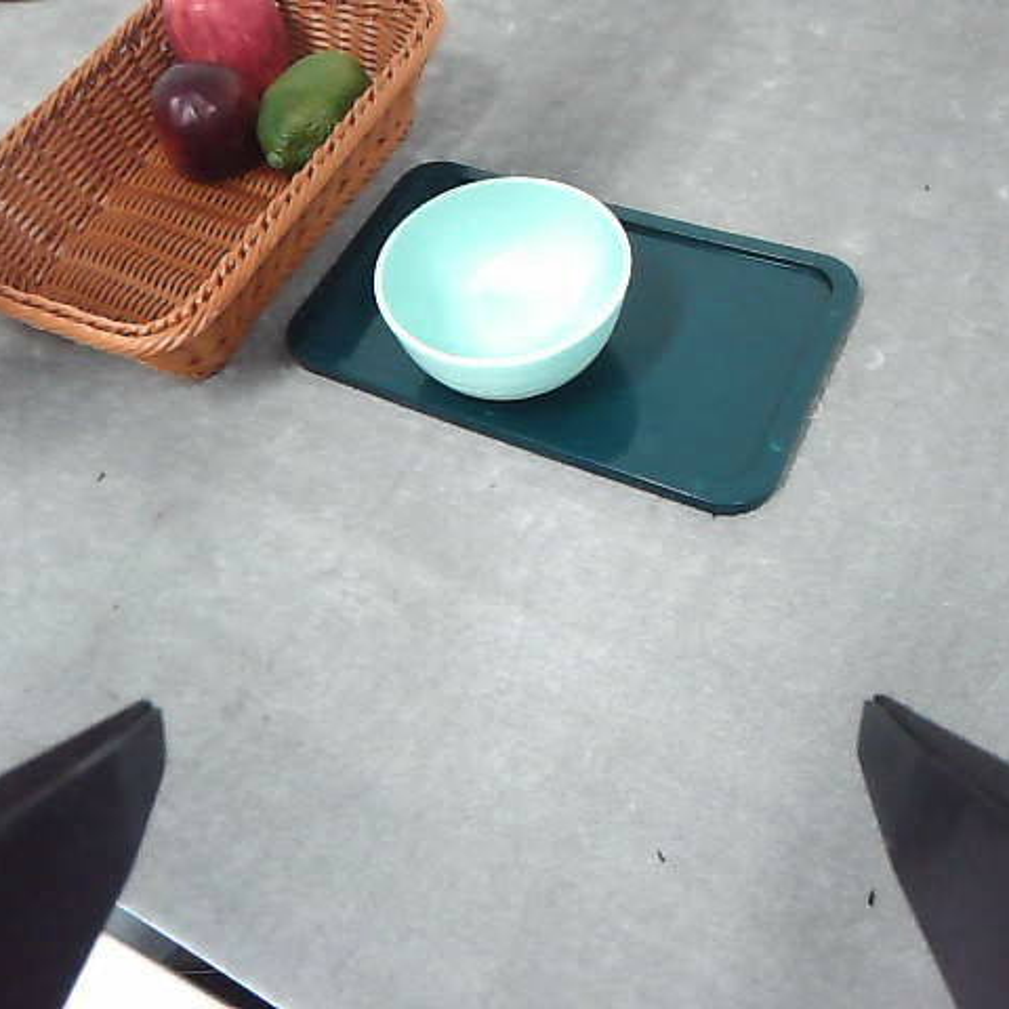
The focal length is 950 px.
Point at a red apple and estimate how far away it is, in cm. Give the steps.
Location: (207, 106)
Endpoints: (157, 123), (255, 119)
Apparent span = √((255 - 157)² + (123 - 119)²) = 98 px
Actual span ≈ 5.4 cm
Distance = focal length · actual span / apparent span = 950 · 5.4 / 98 = 52.3 cm
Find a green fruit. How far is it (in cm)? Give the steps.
Location: (318, 89)
Endpoints: (263, 148), (352, 59)
Apparent span = √((352 - 263)² + (148 - 59)²) = 126 px
Actual span ≈ 7.2 cm
Distance = focal length · actual span / apparent span = 950 · 7.2 / 126 = 54.3 cm
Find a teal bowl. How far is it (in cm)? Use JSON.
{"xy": [501, 282], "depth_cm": 48.8}
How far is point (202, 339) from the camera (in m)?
0.463
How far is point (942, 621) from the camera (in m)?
0.387
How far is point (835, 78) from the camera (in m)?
0.569
